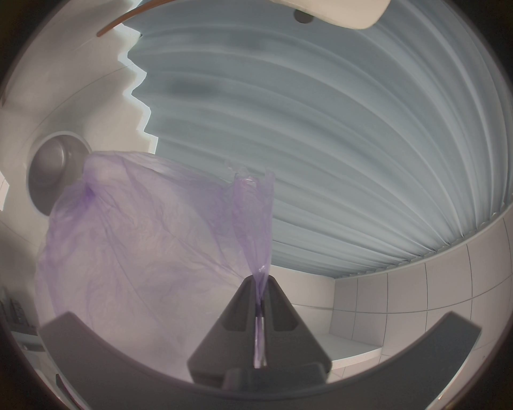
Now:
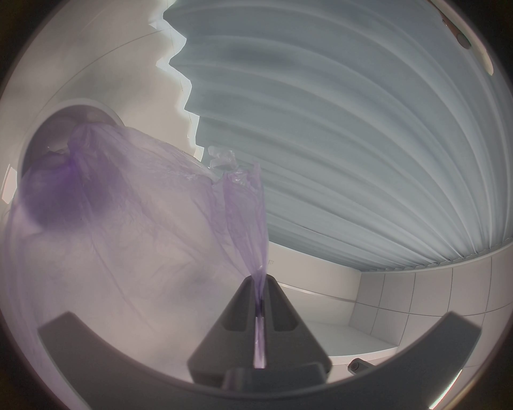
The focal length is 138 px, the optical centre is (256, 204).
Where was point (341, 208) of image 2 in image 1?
[290, 214]
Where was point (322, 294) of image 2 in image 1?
[297, 304]
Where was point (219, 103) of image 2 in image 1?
[169, 127]
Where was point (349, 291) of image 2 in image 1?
[325, 299]
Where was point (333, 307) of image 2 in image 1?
[311, 317]
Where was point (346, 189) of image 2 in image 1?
[288, 196]
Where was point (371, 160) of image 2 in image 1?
[300, 165]
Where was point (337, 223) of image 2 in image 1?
[292, 230]
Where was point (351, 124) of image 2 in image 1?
[272, 136]
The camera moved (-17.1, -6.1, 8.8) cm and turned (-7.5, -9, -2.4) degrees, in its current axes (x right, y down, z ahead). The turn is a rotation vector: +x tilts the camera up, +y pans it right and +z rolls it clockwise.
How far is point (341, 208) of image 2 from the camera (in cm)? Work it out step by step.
Match in image 1: (290, 214)
Lens distortion: too large to triangulate
Depth ≈ 81.6 cm
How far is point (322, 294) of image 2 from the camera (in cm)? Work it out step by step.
Match in image 1: (297, 304)
Lens distortion: too large to triangulate
Depth ≈ 201.5 cm
